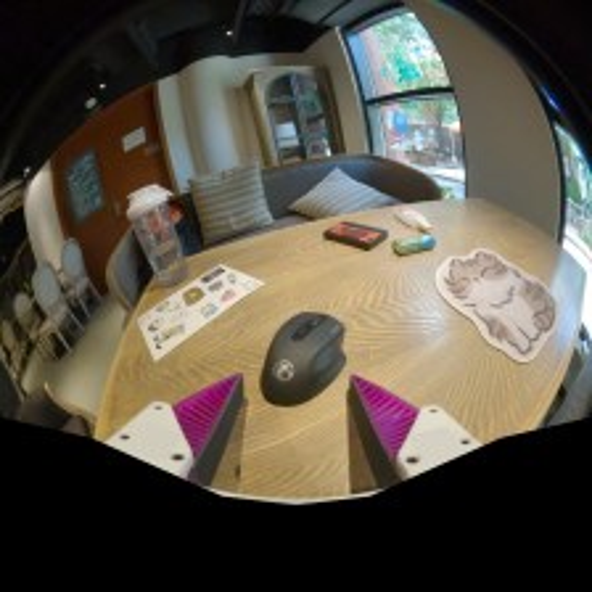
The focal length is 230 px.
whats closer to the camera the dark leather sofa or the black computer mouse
the black computer mouse

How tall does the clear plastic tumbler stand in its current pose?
8.3 inches

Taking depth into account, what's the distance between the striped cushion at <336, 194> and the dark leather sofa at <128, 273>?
48.9 inches

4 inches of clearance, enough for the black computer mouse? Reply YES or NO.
YES

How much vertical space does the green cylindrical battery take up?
0.8 inches

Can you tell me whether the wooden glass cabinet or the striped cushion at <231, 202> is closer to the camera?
the striped cushion

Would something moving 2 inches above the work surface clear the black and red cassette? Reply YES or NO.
YES

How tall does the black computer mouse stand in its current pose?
1.5 inches

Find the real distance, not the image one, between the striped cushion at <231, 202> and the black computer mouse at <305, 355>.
47.9 inches

